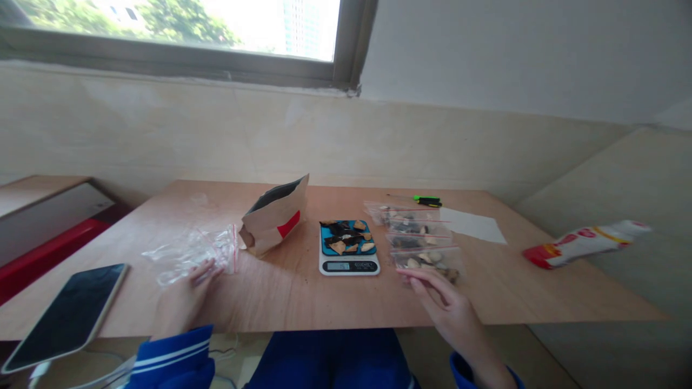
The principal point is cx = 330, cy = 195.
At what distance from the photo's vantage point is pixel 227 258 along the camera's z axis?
1.240 feet

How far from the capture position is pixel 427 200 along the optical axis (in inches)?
24.52

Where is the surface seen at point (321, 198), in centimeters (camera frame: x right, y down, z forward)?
(-3.1, 1.4, 62.0)

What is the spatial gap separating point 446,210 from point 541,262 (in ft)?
0.828

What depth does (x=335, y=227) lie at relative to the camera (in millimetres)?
435

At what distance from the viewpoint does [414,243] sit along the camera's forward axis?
427mm

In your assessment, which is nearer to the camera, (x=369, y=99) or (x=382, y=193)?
(x=369, y=99)

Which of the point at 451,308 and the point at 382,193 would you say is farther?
the point at 382,193

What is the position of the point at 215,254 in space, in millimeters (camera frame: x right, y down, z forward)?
(-248, 169, 371)

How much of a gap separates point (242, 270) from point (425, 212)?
0.502 metres

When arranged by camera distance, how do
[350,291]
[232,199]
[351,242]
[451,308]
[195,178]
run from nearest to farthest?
[451,308]
[350,291]
[351,242]
[232,199]
[195,178]

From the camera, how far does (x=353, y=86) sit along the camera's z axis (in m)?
0.425

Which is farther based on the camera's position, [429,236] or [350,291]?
[429,236]

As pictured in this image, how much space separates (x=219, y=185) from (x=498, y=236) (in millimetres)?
928

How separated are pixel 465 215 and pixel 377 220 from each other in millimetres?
327

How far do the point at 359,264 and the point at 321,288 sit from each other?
102mm

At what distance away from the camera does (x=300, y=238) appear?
0.449 m

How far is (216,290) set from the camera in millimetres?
328

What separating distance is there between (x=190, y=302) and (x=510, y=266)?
2.225ft

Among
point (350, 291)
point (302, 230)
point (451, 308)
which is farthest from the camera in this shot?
point (302, 230)

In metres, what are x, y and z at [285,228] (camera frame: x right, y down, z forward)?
(-0.091, 0.089, 0.355)

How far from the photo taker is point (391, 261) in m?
0.403

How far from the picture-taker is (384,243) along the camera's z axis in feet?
1.488
